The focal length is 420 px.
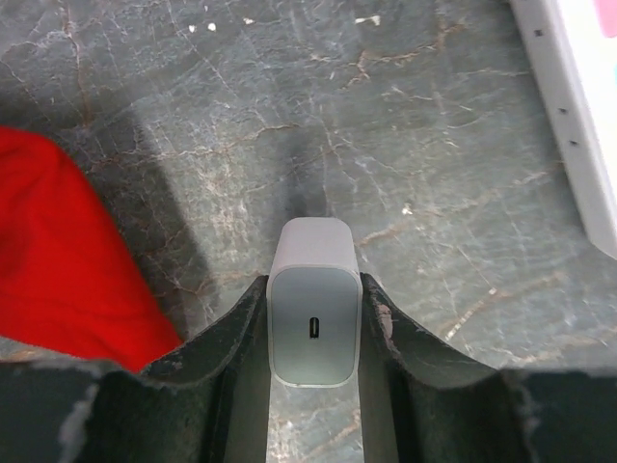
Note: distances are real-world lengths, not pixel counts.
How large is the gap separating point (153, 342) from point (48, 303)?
0.039 meters

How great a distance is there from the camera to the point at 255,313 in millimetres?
108

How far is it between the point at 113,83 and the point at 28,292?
8.3 cm

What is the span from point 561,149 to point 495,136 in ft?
0.085

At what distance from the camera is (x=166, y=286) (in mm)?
184

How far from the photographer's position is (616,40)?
0.414ft

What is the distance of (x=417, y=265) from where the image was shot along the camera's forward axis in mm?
181

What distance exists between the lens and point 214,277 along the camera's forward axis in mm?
183

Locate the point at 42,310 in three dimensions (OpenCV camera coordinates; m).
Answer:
(-0.094, 0.028, 0.150)

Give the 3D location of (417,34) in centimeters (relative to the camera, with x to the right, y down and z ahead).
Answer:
(4.1, -7.4, 15.5)

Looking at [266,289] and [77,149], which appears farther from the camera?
[77,149]

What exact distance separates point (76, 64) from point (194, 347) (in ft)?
0.426

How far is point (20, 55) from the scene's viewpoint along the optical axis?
0.158m

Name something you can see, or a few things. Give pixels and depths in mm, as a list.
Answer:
- red cloth [12, 231]: 143 mm
- white charger [312, 333]: 122 mm

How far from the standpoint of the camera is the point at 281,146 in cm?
16.7

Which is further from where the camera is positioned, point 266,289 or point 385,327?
point 266,289

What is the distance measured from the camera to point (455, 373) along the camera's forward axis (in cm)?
6.6

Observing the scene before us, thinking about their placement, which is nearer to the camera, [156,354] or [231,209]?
[156,354]
